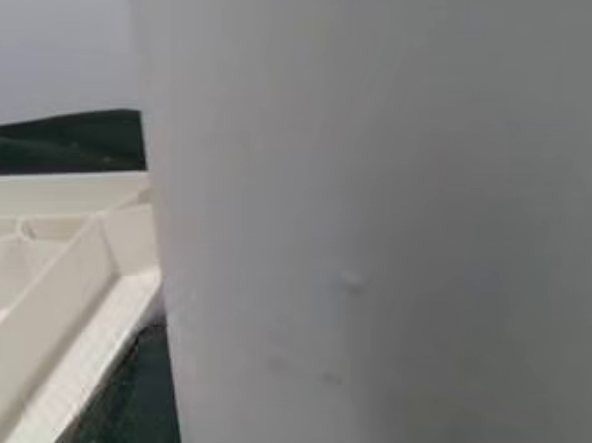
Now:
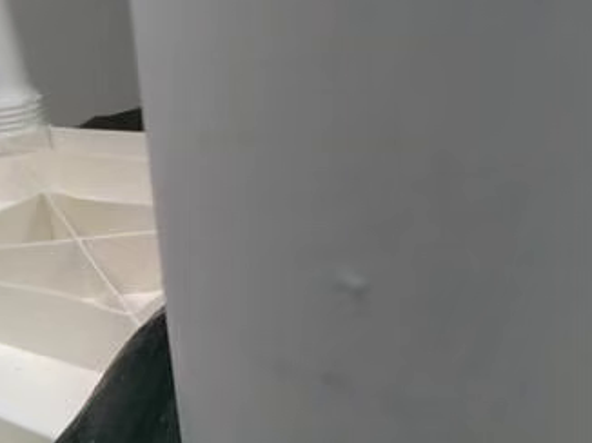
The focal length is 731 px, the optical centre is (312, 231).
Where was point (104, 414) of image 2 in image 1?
on the gripper
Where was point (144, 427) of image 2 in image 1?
on the gripper
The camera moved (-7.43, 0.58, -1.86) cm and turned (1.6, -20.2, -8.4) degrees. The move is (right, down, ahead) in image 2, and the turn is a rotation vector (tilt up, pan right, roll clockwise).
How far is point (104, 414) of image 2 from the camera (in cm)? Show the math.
Match in image 1: it moves with the camera, so can't triangulate
Depth by eye ≈ 6.4 cm
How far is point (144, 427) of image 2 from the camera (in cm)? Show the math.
Match in image 1: it moves with the camera, so can't triangulate
Depth by eye ≈ 6.2 cm
